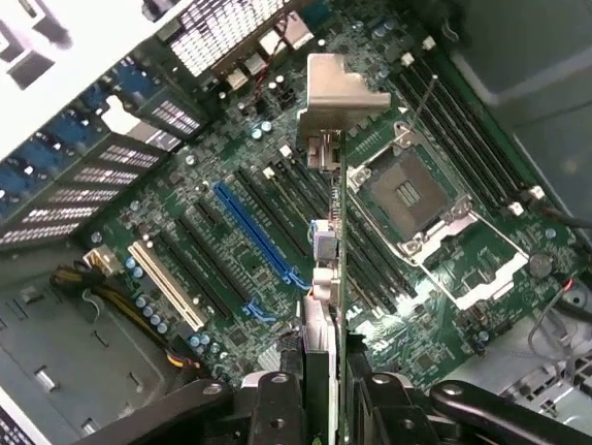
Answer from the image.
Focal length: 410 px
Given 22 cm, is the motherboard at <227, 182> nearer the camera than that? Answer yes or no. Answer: No.
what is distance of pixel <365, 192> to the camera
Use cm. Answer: 33 cm.
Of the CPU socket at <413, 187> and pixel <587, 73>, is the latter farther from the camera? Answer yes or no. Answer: No.
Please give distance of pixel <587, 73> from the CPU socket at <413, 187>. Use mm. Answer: 137 mm.
